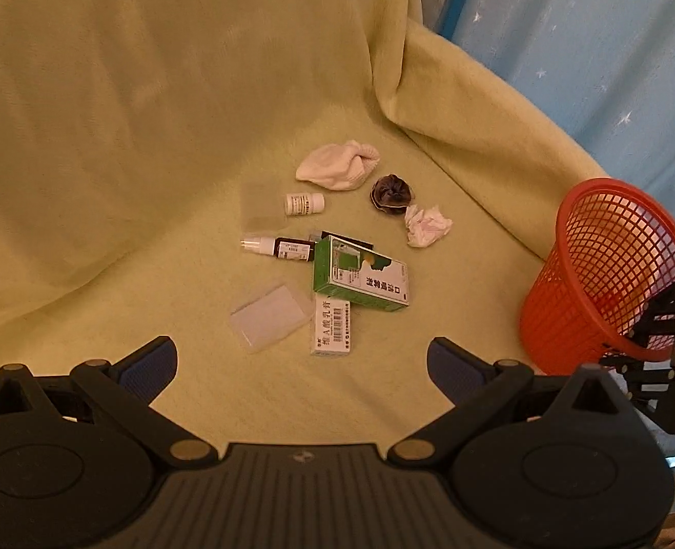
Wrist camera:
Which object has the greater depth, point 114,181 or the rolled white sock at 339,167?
rolled white sock at 339,167
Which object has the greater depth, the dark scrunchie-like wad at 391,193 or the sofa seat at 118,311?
dark scrunchie-like wad
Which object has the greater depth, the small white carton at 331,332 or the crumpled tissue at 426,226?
crumpled tissue
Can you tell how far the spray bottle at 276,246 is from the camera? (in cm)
43.9
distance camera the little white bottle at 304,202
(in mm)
458
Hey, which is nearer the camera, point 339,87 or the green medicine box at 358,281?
green medicine box at 358,281
